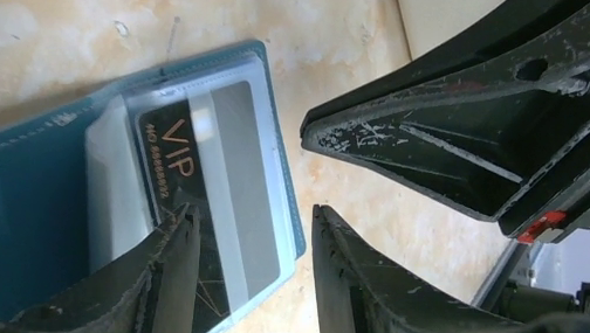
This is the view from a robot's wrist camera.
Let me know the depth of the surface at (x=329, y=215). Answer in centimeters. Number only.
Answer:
13.6
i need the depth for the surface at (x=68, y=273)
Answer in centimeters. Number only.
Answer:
15.2
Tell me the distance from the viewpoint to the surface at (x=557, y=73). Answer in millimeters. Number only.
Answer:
153
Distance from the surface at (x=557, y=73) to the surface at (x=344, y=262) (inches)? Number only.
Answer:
3.8
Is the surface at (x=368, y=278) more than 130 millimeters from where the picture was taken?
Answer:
no
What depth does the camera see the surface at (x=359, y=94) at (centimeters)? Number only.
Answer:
18.4
